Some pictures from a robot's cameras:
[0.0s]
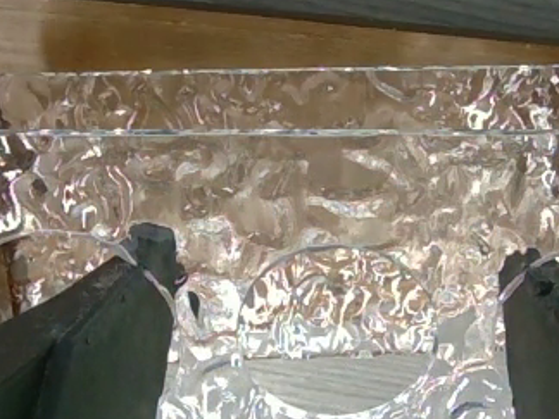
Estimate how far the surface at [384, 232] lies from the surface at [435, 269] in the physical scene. 0.5 in
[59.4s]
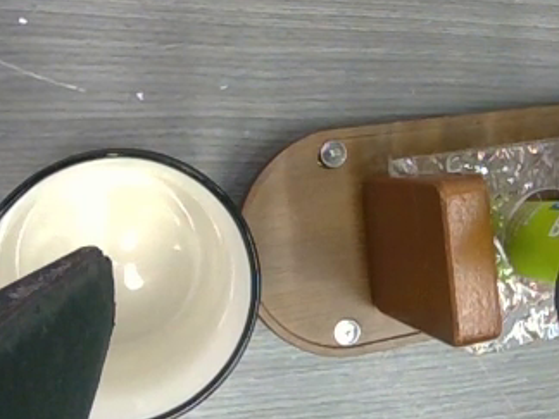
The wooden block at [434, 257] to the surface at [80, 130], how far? 6.3 in
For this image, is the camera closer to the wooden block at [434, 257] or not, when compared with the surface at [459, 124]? Yes
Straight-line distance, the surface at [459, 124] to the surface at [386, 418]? 5.8 in
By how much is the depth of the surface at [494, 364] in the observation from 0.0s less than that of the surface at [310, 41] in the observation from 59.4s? 8.4 in
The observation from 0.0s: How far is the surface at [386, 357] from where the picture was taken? 5.3 in
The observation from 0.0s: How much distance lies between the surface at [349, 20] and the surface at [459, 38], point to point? 1.6 in
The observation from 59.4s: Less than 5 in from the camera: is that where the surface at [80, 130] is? No
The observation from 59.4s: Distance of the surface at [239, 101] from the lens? 13.4 in
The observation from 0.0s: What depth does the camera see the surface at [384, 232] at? 4.9 in
